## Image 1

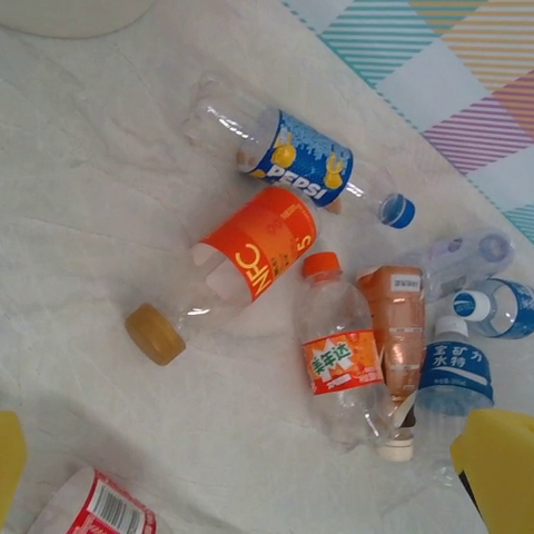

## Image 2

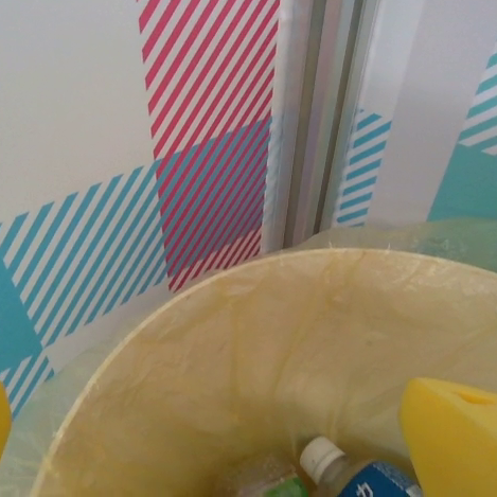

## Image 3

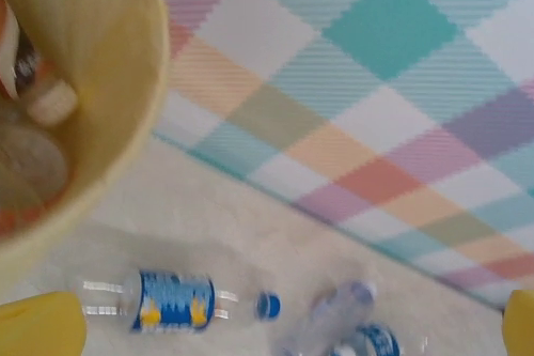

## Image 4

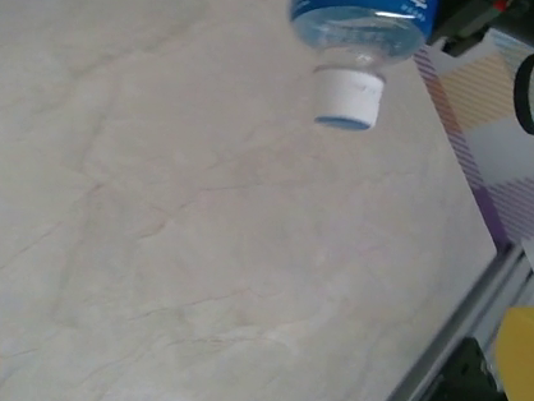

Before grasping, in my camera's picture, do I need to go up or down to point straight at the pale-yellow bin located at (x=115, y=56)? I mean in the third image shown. Needs to go up.
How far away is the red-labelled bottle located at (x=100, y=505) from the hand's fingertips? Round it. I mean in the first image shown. 17 cm in a straight line.
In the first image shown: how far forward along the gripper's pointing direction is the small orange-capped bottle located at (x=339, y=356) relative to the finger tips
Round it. Roughly 20 cm ahead of the tips.
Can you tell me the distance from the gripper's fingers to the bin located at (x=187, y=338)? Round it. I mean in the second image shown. Estimated at 11 cm.
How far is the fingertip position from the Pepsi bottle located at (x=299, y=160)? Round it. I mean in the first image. approx 28 cm
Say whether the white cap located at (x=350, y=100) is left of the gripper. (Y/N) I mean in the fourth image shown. N.
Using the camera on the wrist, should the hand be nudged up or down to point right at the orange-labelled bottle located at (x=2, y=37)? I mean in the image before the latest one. The gripper should go up.
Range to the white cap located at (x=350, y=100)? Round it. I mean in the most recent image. 21 cm from the camera.
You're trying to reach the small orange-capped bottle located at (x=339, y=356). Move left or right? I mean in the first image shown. Right, that's it.
